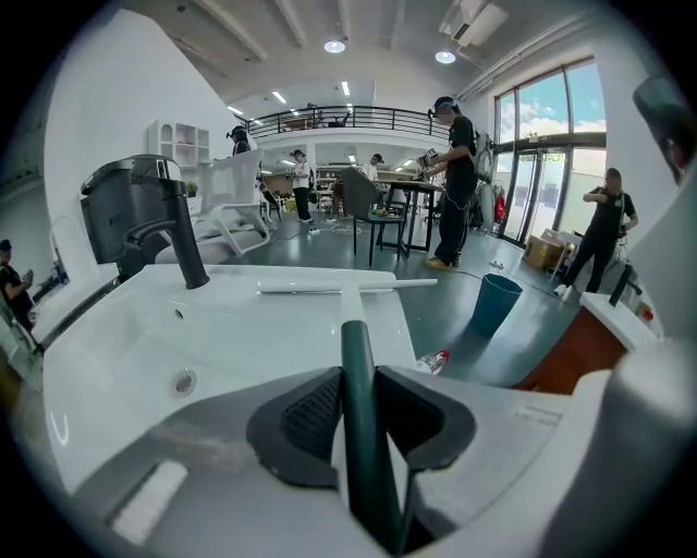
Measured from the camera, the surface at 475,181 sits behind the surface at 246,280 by 0.76 m.
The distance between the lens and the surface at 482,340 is 0.71 m.
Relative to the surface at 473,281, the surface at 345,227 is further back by 1.62 m.
